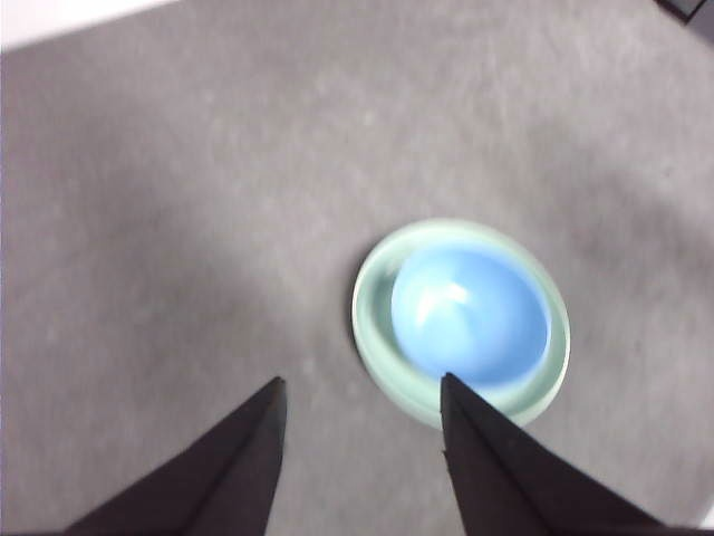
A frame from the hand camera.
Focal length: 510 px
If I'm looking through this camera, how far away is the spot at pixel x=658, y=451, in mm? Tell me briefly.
It's 456 millimetres away.
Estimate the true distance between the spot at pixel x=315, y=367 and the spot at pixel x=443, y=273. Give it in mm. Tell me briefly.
Estimated: 152 millimetres.
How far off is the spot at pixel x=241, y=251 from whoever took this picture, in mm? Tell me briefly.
About 479 millimetres from the camera.
